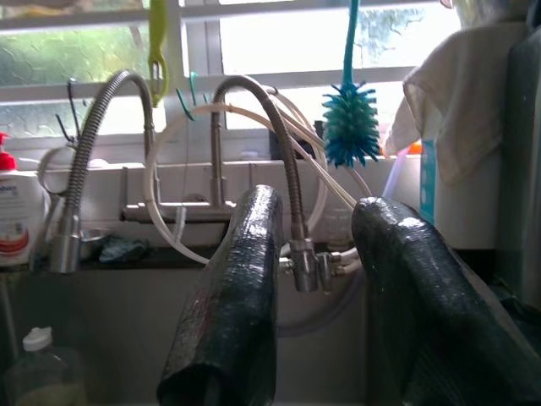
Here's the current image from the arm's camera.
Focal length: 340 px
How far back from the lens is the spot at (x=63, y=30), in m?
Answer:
That's 0.525 m.
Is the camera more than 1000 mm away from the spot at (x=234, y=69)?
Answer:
No
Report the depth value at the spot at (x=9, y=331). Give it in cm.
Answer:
48.4 cm, roughly.
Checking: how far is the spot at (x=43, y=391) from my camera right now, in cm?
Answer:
Looks like 42.4 cm.
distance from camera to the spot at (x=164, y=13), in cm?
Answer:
The camera is 48.1 cm from the spot at (x=164, y=13).
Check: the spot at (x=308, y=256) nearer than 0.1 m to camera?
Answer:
No
